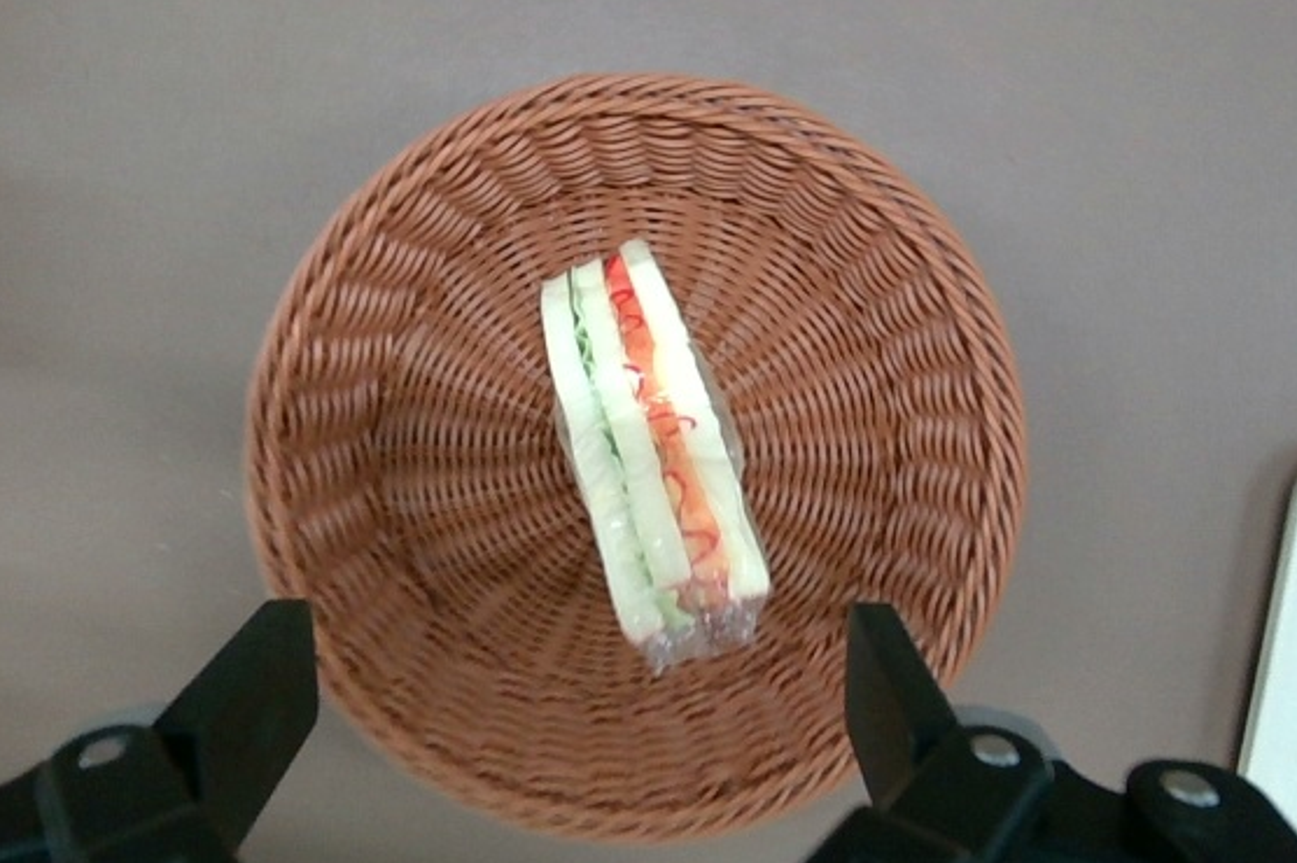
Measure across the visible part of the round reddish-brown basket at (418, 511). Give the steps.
Real size ≈ 29.1 cm
Edge pixels: (354, 721), (912, 187)
Size in pixels = sqrt((912 - 354)^2 + (721 - 187)^2) = 772 px
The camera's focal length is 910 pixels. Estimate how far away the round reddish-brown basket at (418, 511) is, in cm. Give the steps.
Distance = focal length * real size / size in pixels = 910 * 29.1 / 772 = 34.3 cm
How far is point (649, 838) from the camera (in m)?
0.349
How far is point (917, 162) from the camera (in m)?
0.390
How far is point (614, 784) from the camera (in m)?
0.359
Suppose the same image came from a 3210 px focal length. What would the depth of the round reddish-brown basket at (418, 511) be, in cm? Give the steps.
Distance = focal length * real size / size in pixels = 3210 * 29.1 / 772 = 121.0 cm
